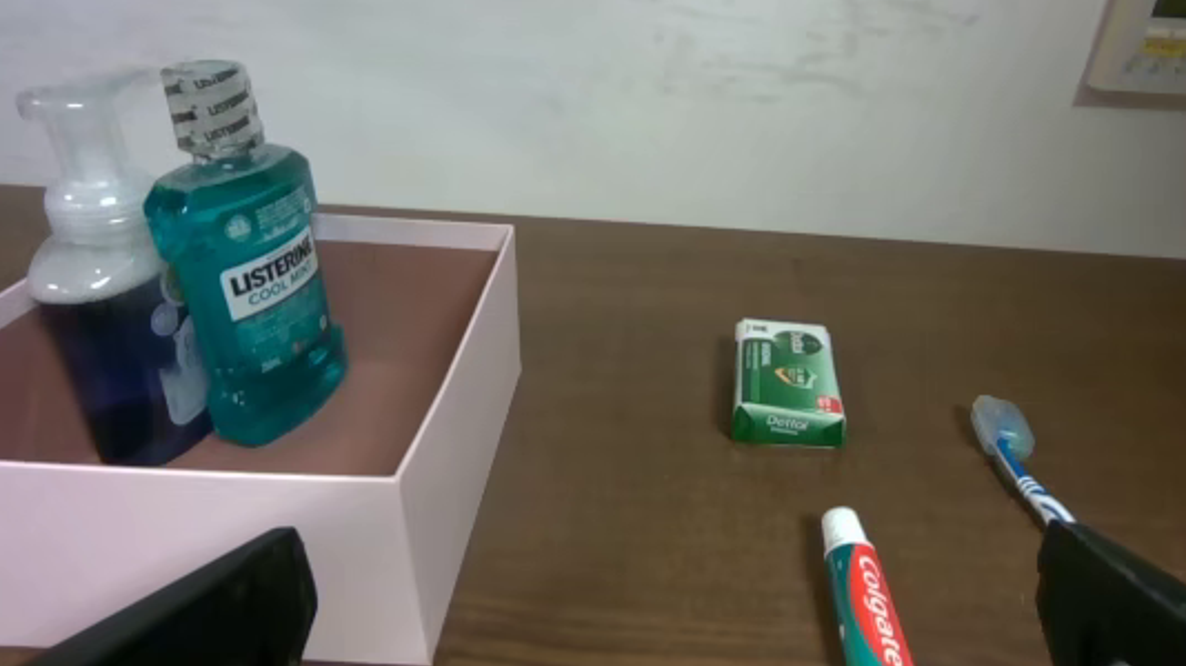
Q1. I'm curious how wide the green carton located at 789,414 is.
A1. 5.3 centimeters

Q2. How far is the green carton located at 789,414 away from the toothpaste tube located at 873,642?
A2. 12.7 centimeters

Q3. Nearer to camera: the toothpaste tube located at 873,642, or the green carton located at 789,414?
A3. the toothpaste tube

